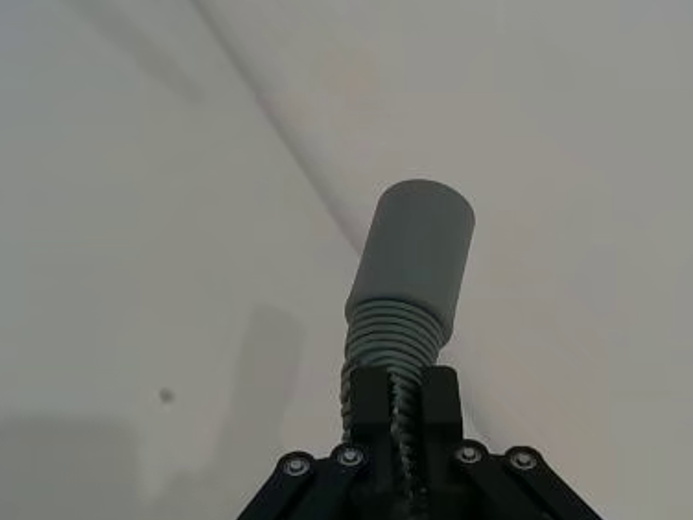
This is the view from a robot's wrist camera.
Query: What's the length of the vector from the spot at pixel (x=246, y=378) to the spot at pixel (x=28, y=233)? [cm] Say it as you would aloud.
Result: Eleven centimetres
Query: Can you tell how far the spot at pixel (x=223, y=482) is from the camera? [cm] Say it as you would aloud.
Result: Twenty-six centimetres
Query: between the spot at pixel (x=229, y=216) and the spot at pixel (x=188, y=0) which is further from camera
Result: The spot at pixel (x=188, y=0)
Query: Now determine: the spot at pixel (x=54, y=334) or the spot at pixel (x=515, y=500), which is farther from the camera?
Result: The spot at pixel (x=54, y=334)
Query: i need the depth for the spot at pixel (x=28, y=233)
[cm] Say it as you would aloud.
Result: Thirty centimetres
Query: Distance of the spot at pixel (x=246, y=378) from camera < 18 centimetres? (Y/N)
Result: N
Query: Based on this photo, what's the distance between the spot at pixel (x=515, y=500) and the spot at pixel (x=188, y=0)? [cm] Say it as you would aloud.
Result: Thirty-six centimetres
